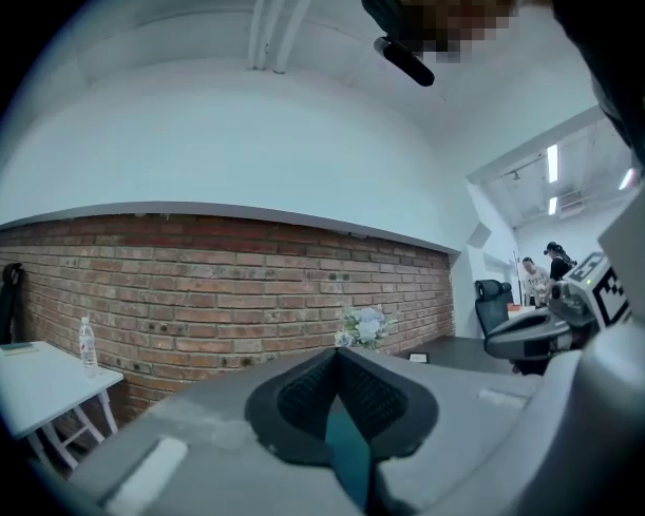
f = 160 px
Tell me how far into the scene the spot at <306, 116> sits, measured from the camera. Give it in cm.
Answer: 75.1 centimeters
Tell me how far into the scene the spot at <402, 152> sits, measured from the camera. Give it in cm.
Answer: 102.8 centimeters
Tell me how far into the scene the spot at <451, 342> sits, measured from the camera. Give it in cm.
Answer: 73.6 centimeters
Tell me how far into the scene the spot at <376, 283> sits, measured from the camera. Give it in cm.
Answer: 80.1 centimeters
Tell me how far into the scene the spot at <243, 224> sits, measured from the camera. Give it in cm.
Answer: 63.0 centimeters
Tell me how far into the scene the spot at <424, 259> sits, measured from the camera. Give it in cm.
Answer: 101.1 centimeters
